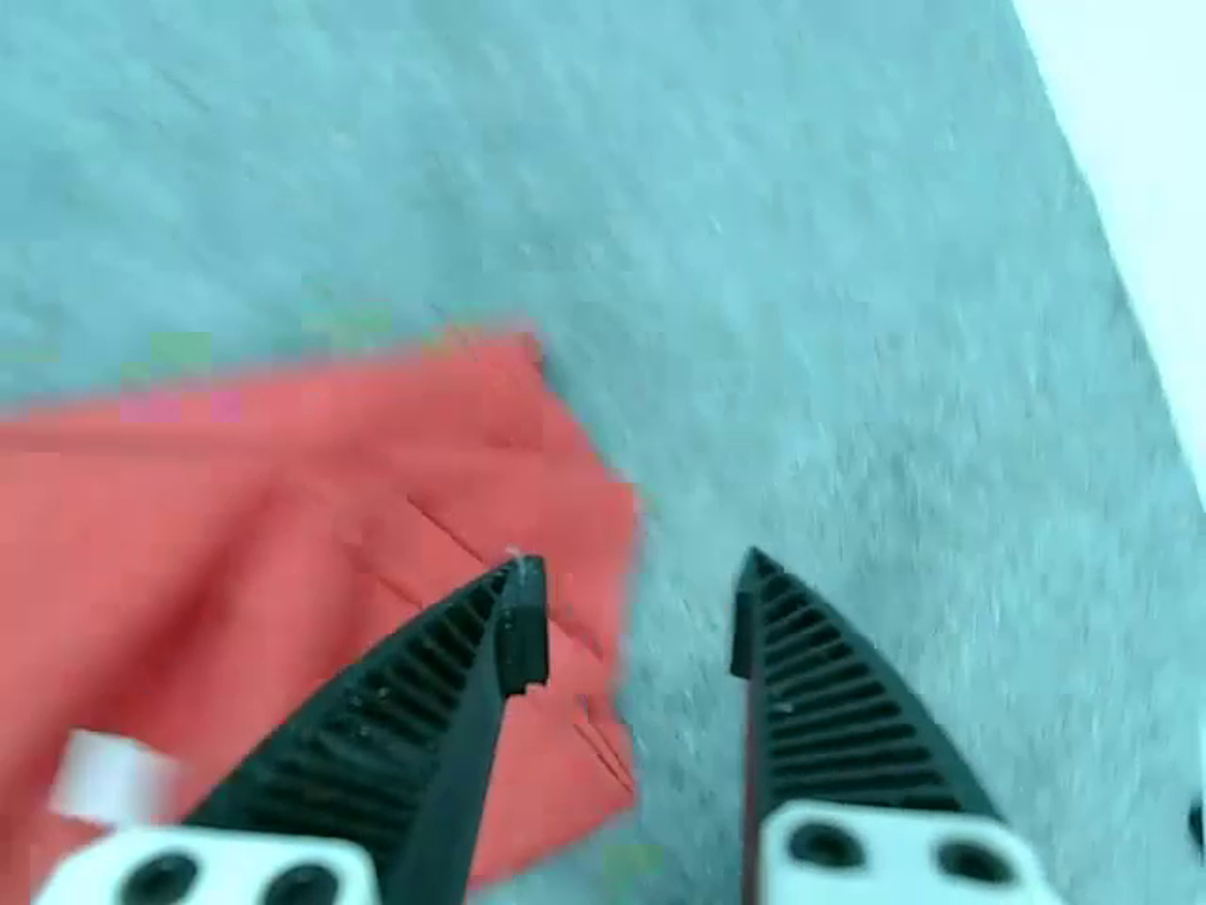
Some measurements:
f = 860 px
true width of the small white tag ... 0.025 m
the small white tag camera distance ... 0.199 m
